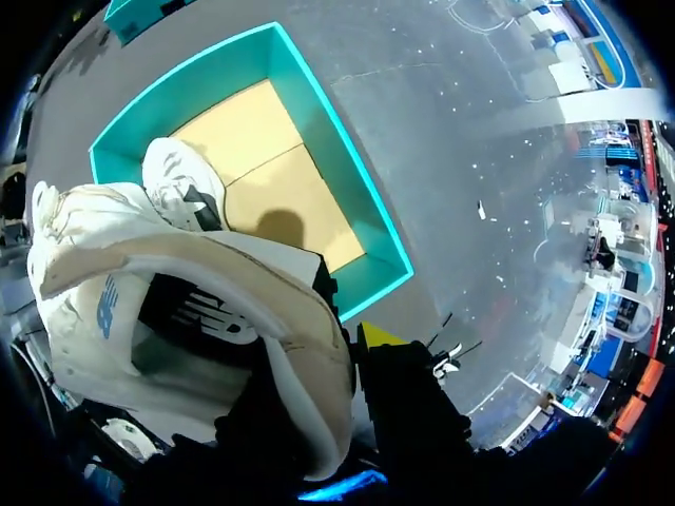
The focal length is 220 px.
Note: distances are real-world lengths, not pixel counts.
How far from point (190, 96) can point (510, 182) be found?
2.18m

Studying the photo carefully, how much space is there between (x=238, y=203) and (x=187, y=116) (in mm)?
181

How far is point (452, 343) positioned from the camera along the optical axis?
156.0 centimetres

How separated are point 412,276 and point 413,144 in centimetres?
106.5

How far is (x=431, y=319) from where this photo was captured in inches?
18.09

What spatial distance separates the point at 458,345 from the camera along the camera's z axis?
1589 mm

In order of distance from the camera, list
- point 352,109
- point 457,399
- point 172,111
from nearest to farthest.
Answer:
point 172,111, point 352,109, point 457,399

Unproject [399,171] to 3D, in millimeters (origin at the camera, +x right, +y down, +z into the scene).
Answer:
(340, -415, 1207)

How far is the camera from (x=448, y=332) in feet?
4.98

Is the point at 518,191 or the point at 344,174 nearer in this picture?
the point at 344,174

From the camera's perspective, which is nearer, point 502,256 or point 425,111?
point 425,111

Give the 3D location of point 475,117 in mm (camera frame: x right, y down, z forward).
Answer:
(1050, -980, 1302)

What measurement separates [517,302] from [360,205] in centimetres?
249.6

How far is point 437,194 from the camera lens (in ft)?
4.25

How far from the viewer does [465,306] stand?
152.2 centimetres

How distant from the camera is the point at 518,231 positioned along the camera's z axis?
63.39 inches

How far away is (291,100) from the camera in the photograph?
26.6cm
